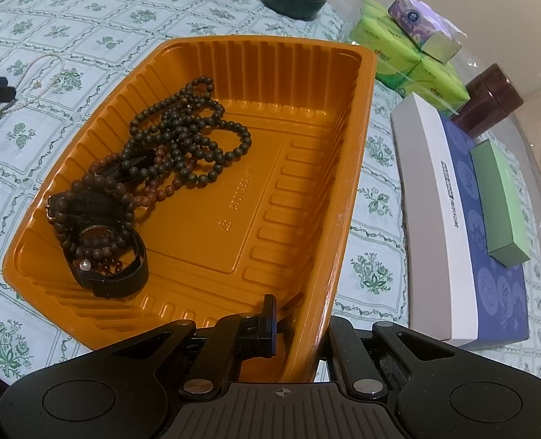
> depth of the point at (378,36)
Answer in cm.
approx. 38.4 centimetres
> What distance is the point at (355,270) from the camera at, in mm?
approx. 273 millimetres
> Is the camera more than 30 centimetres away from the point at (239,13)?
yep
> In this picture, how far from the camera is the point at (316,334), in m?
approx. 0.092 metres
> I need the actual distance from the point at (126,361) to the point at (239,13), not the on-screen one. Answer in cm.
approx. 50.8 centimetres
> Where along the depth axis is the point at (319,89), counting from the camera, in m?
approx. 0.236 metres
